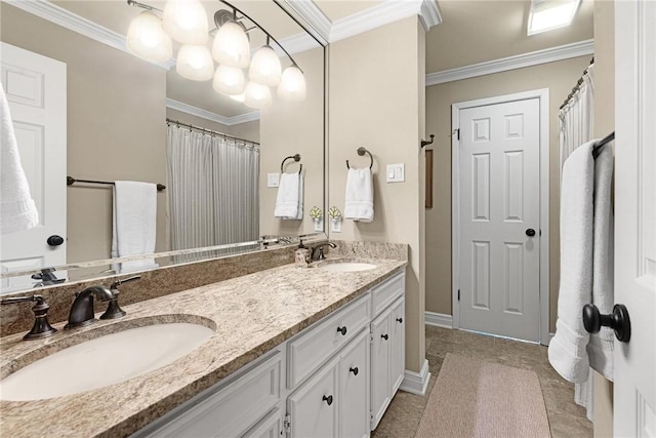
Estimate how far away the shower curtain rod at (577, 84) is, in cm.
193.9
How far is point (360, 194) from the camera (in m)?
2.014
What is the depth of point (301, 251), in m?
1.792
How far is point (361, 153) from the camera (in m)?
2.095
